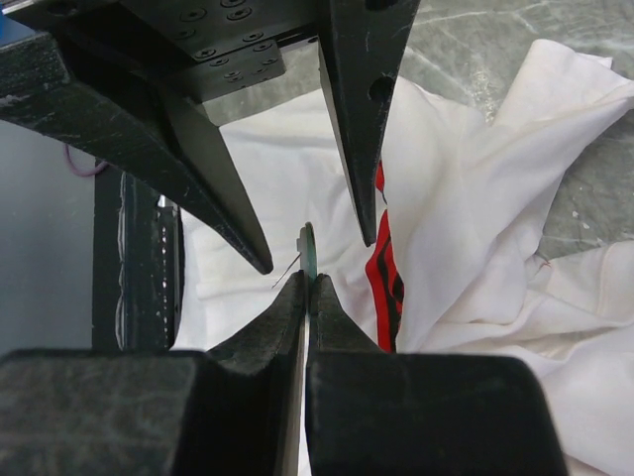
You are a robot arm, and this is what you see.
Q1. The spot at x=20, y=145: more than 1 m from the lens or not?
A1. Nope

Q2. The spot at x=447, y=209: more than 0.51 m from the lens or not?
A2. Nope

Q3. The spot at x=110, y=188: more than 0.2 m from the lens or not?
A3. Yep

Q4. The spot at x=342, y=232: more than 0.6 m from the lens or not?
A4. Nope

